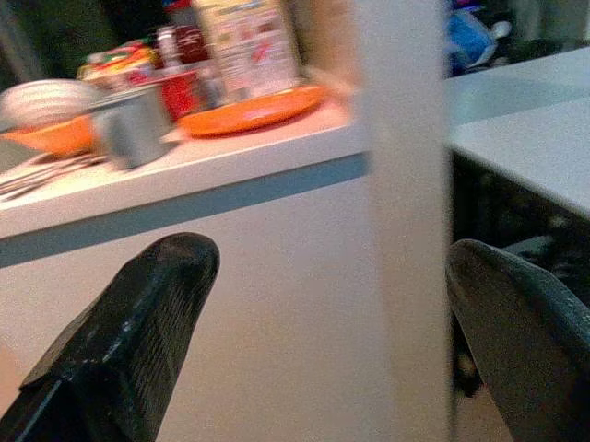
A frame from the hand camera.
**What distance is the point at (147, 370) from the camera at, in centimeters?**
6.5 cm.

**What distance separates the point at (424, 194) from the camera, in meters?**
0.486 m.

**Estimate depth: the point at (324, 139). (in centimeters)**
43.6 cm.

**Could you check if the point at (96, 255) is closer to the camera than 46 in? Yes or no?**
Yes.

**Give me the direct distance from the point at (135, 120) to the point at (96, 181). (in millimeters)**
89 mm.

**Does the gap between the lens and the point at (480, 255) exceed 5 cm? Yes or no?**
Yes.

